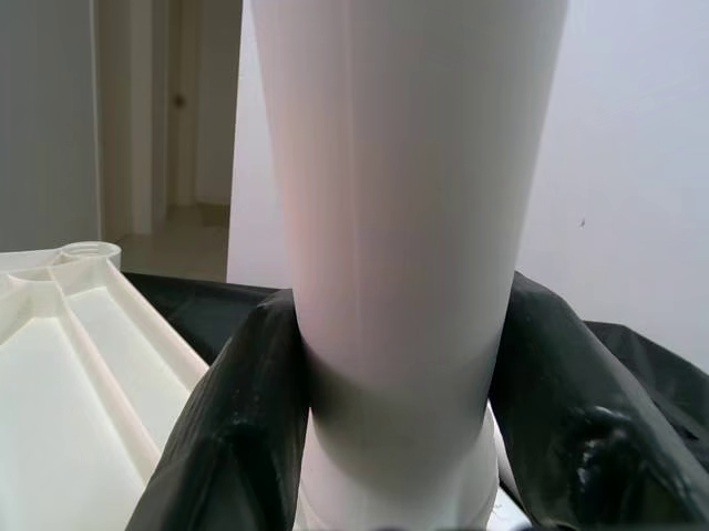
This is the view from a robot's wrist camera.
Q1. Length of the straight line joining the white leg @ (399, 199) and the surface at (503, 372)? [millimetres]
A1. approximately 36 mm

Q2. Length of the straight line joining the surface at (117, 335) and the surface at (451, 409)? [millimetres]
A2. approximately 389 mm

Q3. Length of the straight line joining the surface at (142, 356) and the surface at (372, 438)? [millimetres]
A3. approximately 348 mm

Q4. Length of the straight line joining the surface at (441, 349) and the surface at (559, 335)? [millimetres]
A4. approximately 17 mm

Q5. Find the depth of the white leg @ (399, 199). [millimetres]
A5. approximately 54 mm

